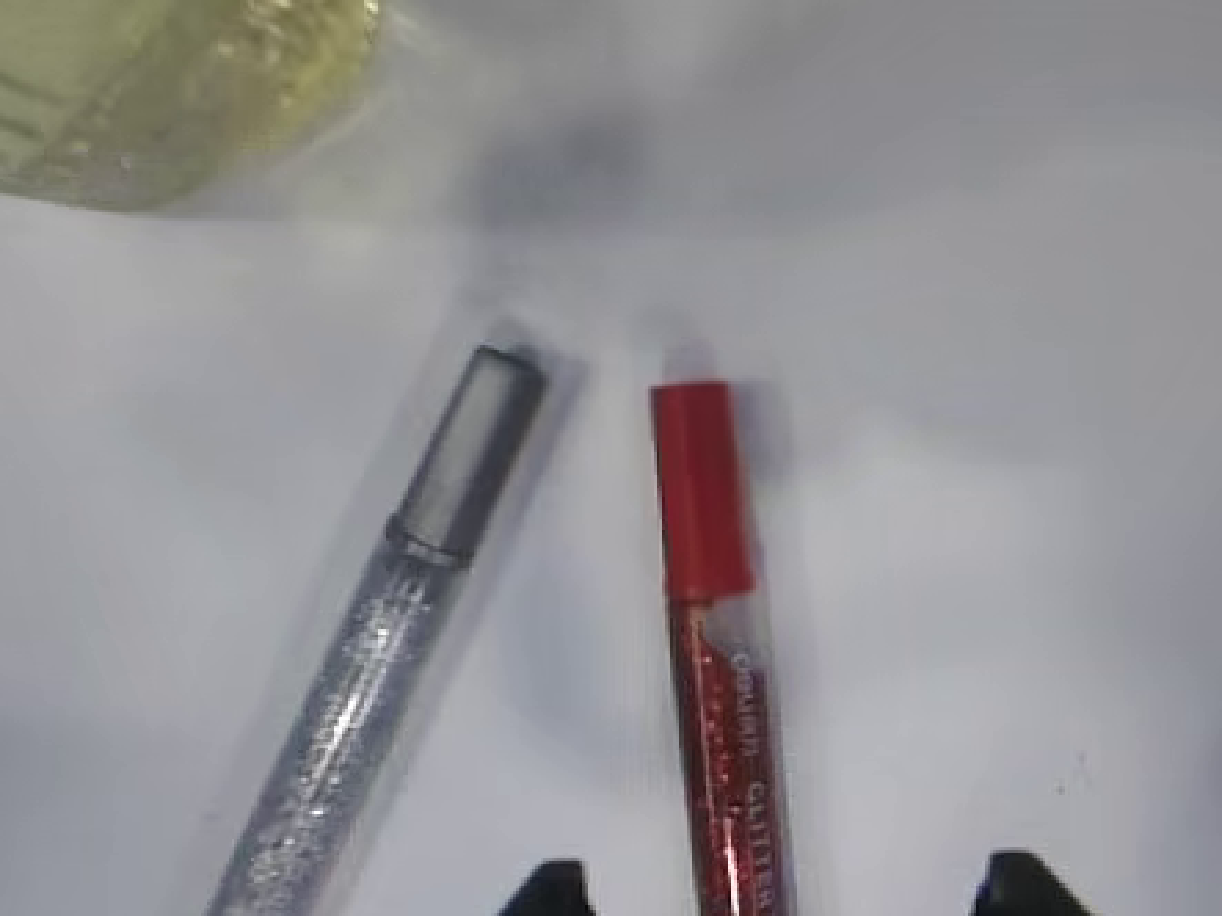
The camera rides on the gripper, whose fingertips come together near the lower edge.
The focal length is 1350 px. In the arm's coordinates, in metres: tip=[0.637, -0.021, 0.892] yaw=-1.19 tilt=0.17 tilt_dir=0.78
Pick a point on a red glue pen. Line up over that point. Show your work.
Red glue pen: pixel (732, 801)
Spot straight below the gripper: (806, 614)
Offset right in the picture ≈ -0.011 m
Offset up in the picture ≈ -0.025 m
Picture right, in the arm's axes = (cos(yaw), sin(yaw)) = (cos(-1.19), sin(-1.19)) = (0.372, -0.928)
Picture up, in the arm's axes = (-sin(yaw), cos(yaw)) = (0.928, 0.372)
Move = offset right × picture right + offset up × picture up = -0.011 × (0.372, -0.928) + (-0.025) × (0.928, 0.372) = (-0.027, 0.001) m
Goal = tip + move = (0.637, -0.021) + (-0.027, 0.001) = (0.610, -0.020) m
Length of the move = √((-0.027)² + 0.001²) = 0.027 m
Already lined up (within 0.02 m)? 0.027 ≥ 0.02, so no
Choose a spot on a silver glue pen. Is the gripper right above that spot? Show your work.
Silver glue pen: pixel (357, 704)
Spot straight below the gripper: (806, 614)
Offset right in the picture ≈ -0.068 m
Offset up in the picture ≈ -0.011 m
Picture right, in the arm's axes = (cos(yaw), sin(yaw)) = (cos(-1.19), sin(-1.19)) = (0.372, -0.928)
Picture up, in the arm's axes = (-sin(yaw), cos(yaw)) = (0.928, 0.372)
Move = offset right × picture right + offset up × picture up = -0.068 × (0.372, -0.928) + (-0.011) × (0.928, 0.372) = (-0.036, 0.059) m
Goal = tip + move = (0.637, -0.021) + (-0.036, 0.059) = (0.601, 0.038) m
Length of the move = √((-0.036)² + 0.059²) = 0.069 m
Lined up (within 0.02 m)? 0.069 ≥ 0.02, so no
